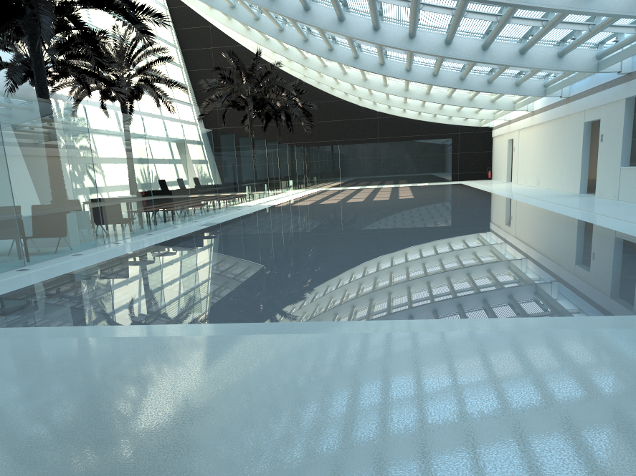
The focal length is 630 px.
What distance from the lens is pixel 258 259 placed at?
979 cm

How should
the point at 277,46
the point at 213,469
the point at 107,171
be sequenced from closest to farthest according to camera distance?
the point at 213,469 < the point at 107,171 < the point at 277,46

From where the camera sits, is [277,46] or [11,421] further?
[277,46]

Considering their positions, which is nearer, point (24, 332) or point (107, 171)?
point (24, 332)

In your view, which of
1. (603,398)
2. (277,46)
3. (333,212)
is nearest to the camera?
(603,398)

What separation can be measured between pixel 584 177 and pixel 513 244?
12.8 meters

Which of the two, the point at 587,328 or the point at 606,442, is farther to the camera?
the point at 587,328

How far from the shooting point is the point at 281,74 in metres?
42.8

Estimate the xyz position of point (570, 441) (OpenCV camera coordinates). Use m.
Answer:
(1.16, 0.92, 2.76)

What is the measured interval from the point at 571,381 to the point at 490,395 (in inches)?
20.9

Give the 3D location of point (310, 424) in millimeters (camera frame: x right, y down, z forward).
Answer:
(-40, 947, 3098)

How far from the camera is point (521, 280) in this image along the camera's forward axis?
6.97 meters

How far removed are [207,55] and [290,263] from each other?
3671 centimetres

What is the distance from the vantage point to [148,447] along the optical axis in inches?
114

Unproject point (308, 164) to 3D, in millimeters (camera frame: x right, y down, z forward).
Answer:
(-604, -4671, 41830)

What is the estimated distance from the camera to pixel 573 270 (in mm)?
7429

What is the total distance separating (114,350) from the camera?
472 cm

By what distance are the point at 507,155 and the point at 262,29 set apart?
57.0 ft

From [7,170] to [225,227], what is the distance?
6.78 meters

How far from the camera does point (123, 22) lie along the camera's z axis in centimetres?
1263

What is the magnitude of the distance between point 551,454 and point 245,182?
23031 mm

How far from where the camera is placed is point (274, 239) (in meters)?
12.6

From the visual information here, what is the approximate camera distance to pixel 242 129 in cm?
4345
